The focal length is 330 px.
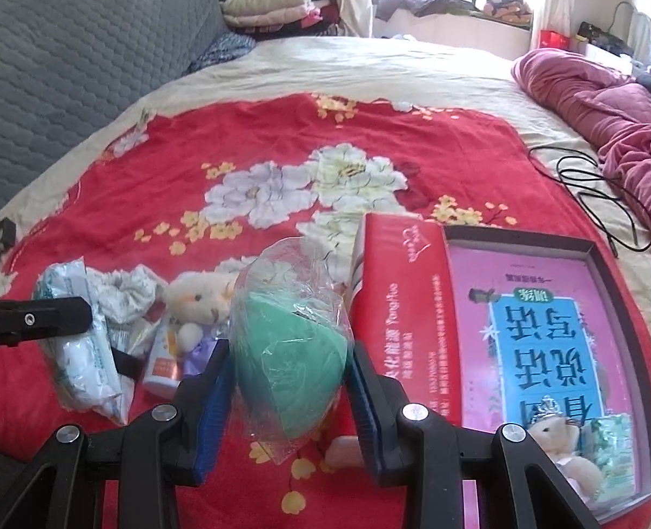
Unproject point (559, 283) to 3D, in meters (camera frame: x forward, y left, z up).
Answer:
(0.312, -0.269, -0.021)

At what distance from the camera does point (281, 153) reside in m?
0.52

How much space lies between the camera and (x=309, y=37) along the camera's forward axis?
147.7 cm

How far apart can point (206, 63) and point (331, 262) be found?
1.29 m

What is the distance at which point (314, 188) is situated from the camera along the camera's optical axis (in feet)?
1.48

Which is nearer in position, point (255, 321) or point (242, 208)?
point (255, 321)

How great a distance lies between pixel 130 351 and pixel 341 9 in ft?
8.39

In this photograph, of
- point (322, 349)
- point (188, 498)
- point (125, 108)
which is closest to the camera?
point (322, 349)

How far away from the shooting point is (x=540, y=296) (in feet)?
0.99

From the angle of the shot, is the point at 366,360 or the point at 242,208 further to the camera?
the point at 242,208

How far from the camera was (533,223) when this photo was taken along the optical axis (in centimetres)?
39.0

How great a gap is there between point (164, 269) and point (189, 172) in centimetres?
22.9

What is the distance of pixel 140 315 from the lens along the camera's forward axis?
25.2 centimetres

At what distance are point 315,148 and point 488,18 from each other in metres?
2.81

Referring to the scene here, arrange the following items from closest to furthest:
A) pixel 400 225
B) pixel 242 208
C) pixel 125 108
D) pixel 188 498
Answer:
pixel 188 498 → pixel 400 225 → pixel 242 208 → pixel 125 108

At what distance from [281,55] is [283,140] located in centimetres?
90.4

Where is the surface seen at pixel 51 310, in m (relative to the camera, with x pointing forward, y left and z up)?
(0.112, 0.123, -0.021)

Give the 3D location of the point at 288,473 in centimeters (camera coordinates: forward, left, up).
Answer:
(19.9, 2.3, -14.6)

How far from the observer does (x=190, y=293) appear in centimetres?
23.5

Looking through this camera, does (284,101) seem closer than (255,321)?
No

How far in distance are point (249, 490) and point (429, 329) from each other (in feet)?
0.53

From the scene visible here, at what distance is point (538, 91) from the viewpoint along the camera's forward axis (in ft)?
2.50

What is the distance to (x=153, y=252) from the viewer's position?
36.4 centimetres
